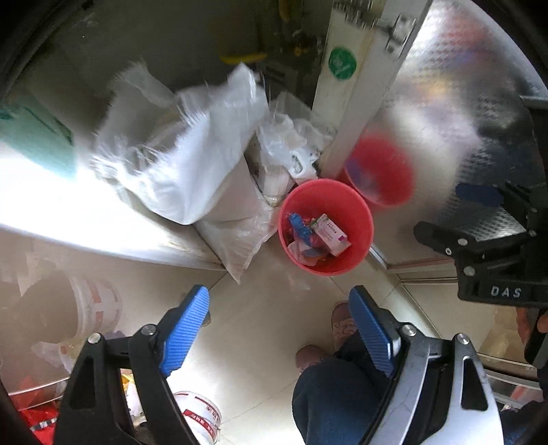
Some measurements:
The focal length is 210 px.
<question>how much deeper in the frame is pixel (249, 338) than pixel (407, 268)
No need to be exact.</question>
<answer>Approx. 13 centimetres</answer>
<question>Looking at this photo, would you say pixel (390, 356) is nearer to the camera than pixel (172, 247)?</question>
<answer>Yes</answer>
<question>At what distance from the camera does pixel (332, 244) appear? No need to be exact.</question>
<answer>Approx. 52 centimetres</answer>
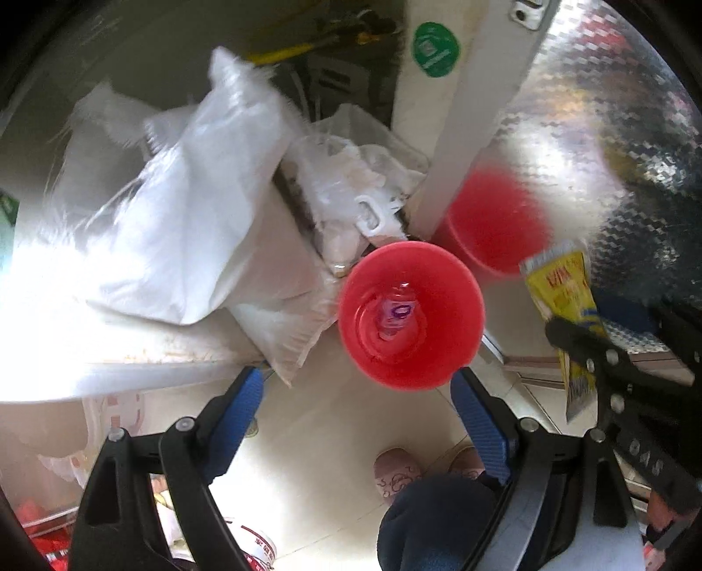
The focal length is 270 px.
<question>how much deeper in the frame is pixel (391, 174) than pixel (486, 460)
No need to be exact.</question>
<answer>Approx. 25 centimetres</answer>
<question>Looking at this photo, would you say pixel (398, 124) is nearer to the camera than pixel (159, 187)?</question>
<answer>No</answer>
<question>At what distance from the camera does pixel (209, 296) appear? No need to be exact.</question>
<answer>Approx. 20 centimetres</answer>
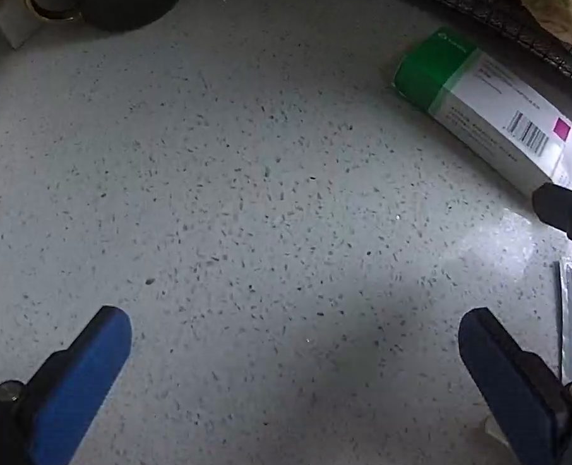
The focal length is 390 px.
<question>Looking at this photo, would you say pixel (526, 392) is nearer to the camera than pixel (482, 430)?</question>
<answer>Yes</answer>
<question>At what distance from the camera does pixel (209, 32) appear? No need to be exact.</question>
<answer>Approx. 23 centimetres</answer>
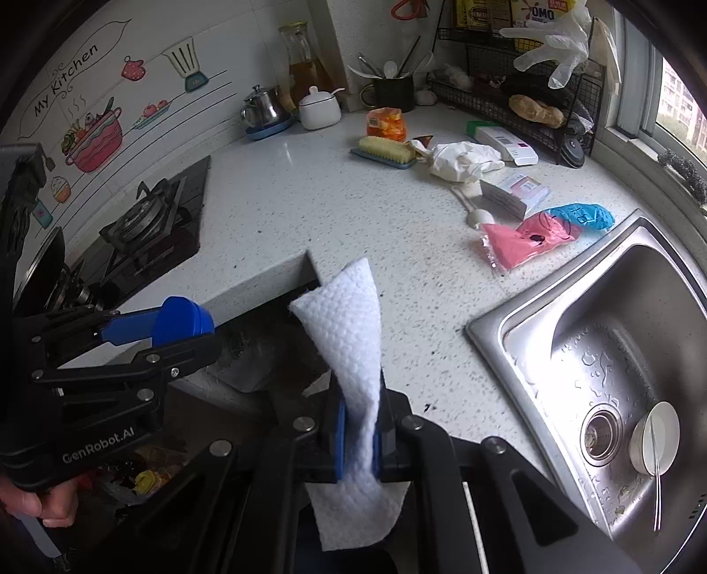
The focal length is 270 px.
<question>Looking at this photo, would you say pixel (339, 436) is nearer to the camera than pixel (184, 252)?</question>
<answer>Yes</answer>
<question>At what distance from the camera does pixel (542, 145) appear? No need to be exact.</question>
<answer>Approx. 33 centimetres</answer>
